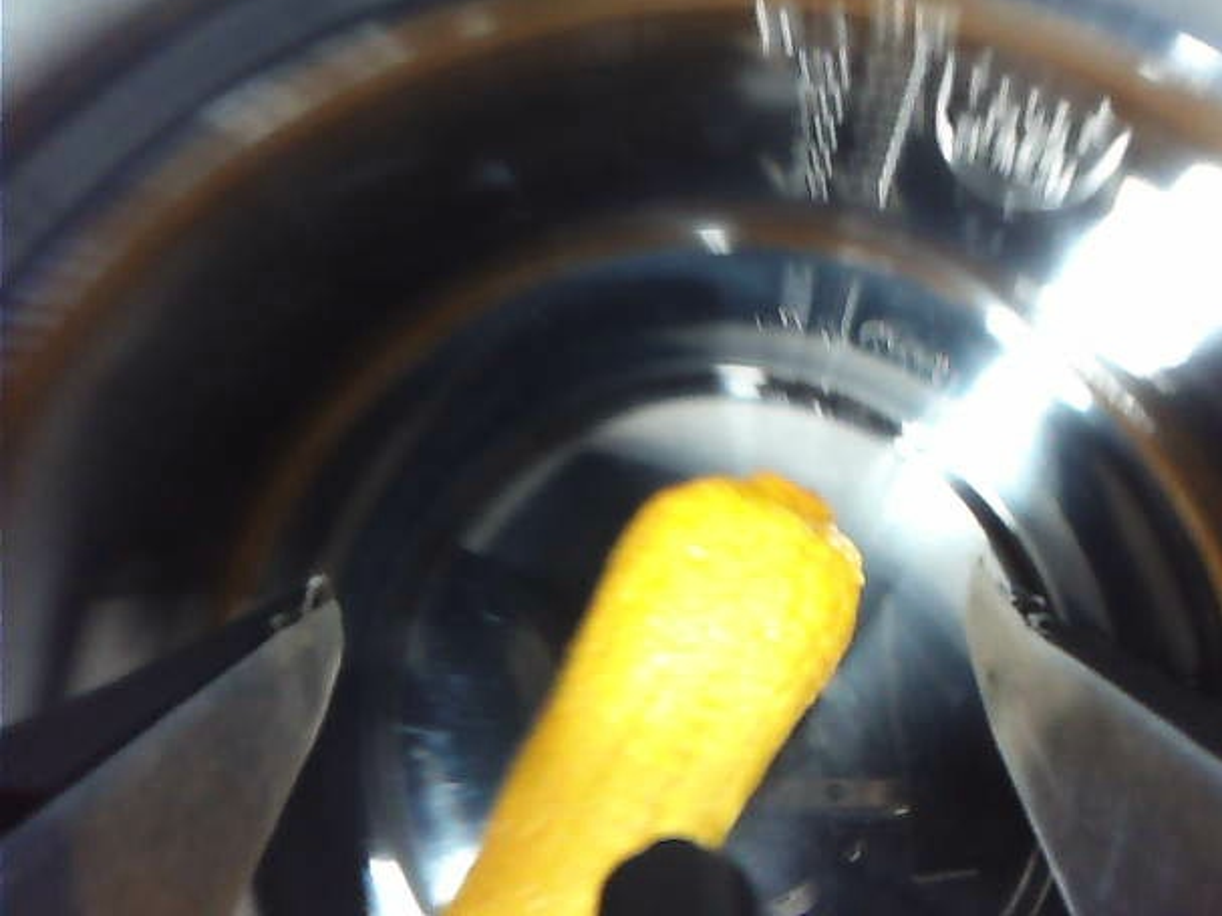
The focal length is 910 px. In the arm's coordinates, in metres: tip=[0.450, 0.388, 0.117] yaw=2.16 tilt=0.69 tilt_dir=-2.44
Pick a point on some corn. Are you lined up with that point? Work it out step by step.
Corn: at (685, 675)
Spot straight below the gripper: (663, 611)
Offset right in the image: about 0.003 m
Offset up in the image: about -0.009 m
Image right, in the arm's axes = (cos(yaw), sin(yaw)) = (cos(2.16), sin(2.16)) = (-0.556, 0.831)
Image up, in the arm's axes = (-sin(yaw), cos(yaw)) = (-0.831, -0.556)
Move = offset right * image right + offset up * image up = 0.003 * (-0.556, 0.831) + (-0.009) * (-0.831, -0.556) = (0.006, 0.007) m
Target = tip + move = (0.450, 0.388) + (0.006, 0.007) = (0.456, 0.395) m
Length of the move = sqrt(0.006^2 + 0.007^2) = 0.009 m
Lined up (within 0.02 m)? 0.009 < 0.02, so yes
